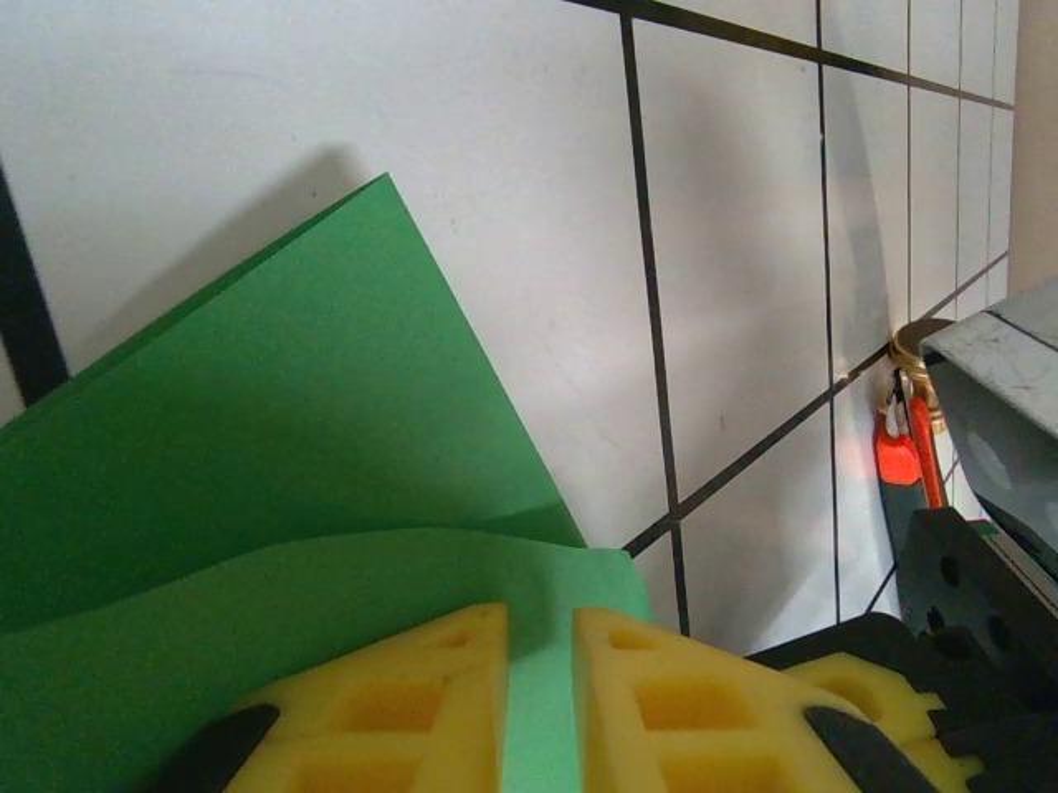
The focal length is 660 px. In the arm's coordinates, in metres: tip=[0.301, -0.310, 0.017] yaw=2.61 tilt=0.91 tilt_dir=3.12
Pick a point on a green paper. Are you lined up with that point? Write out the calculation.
Green paper: pixel (108, 686)
Spot straight below the gripper: (508, 627)
Gap right in the picture ≈ -0.053 m
Gap up in the picture ≈ 0.014 m (measured in the arm's xy plane; from this camera angle, the point appears below the landing spot)
Picture right, in the arm's axes = (cos(yaw), sin(yaw)) = (cos(2.61), sin(2.61)) = (-0.862, 0.507)
Picture up, in the arm's axes = (-sin(yaw), cos(yaw)) = (-0.507, -0.862)
Move = gap right × picture right + gap up × picture up = -0.053 × (-0.862, 0.507) + 0.014 × (-0.507, -0.862) = (0.039, -0.039) m
New position = tip + move = (0.301, -0.310) + (0.039, -0.039) = (0.340, -0.349) m
Length of the move = √(0.039² + (-0.039)²) = 0.055 m
Lined up (within 0.02 m)? 0.055 ≥ 0.02, so no
